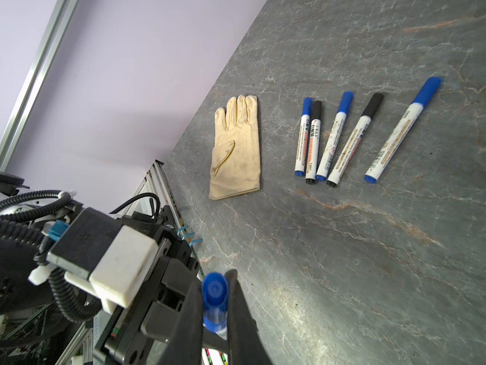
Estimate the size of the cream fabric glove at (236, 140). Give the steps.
Real span ≈ 23.3 cm
Edge pixels: (234, 195), (238, 96)
Span in pixels = √((238 - 234)² + (195 - 96)²) = 99 px
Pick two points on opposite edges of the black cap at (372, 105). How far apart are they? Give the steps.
Real span ≈ 3.4 cm
Edge pixels: (367, 115), (380, 93)
Span in pixels = √((380 - 367)² + (115 - 93)²) = 26 px
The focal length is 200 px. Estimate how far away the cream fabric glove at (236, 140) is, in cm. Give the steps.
Distance = focal length × real span / span in pixels = 200 × 23.3 / 99 = 47.1 cm
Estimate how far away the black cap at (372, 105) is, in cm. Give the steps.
Distance = focal length × real span / span in pixels = 200 × 3.4 / 26 = 26.2 cm
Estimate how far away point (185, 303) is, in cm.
7.5
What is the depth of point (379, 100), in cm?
28.5
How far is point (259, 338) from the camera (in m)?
0.062
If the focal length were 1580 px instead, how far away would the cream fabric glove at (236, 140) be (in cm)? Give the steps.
Distance = focal length × real span / span in pixels = 1580 × 23.3 / 99 = 371.9 cm
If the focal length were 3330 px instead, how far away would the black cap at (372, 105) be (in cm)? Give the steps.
Distance = focal length × real span / span in pixels = 3330 × 3.4 / 26 = 435.5 cm
